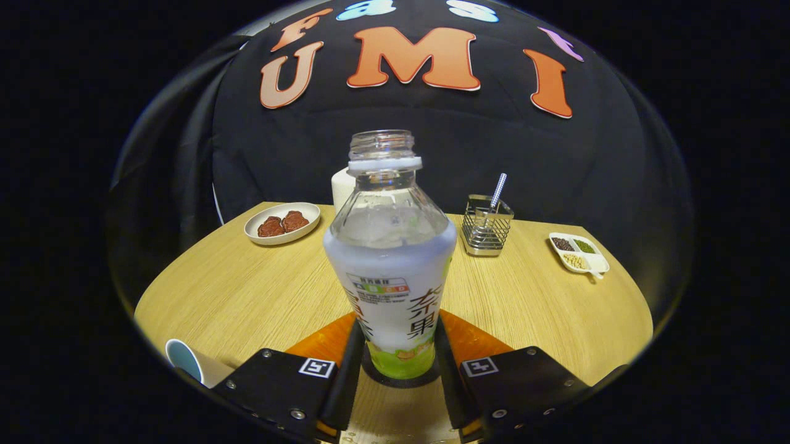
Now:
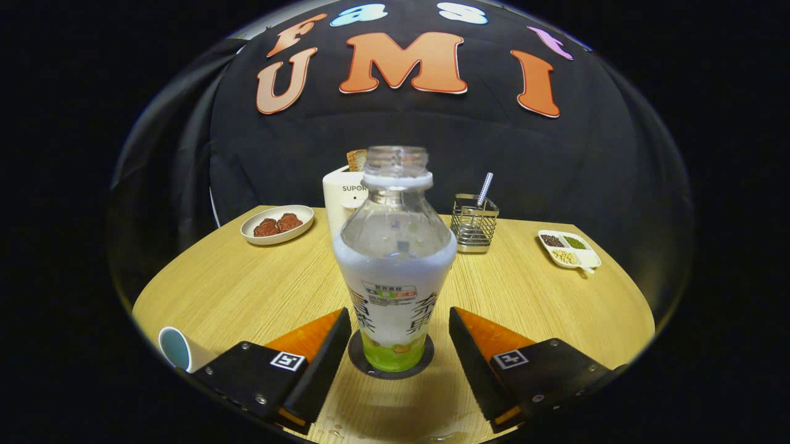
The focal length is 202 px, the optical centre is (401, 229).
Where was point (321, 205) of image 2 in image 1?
[328, 202]
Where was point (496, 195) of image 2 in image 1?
[510, 197]
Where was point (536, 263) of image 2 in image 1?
[547, 267]
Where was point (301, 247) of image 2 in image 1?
[308, 248]
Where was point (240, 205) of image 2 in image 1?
[243, 201]
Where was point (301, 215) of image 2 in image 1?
[307, 213]
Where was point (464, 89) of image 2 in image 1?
[477, 86]
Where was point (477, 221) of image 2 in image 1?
[489, 223]
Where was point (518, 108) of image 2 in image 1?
[531, 107]
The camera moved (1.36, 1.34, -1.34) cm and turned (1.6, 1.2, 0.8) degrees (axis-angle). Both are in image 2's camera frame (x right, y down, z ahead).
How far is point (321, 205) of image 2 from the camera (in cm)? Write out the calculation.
Match in image 1: (328, 202)
Lens distortion: small
Corrected for the turn = (328, 202) rotated by (-1.6, -1.2, -0.8) degrees = (323, 209)
Parallax in y = 209 - 205 = 4 px, too small to triangulate
Estimated depth ≈ 64.9 cm
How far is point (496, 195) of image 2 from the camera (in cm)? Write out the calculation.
Match in image 1: (510, 197)
Lens distortion: too large to triangulate
Estimated depth ≈ 51.5 cm
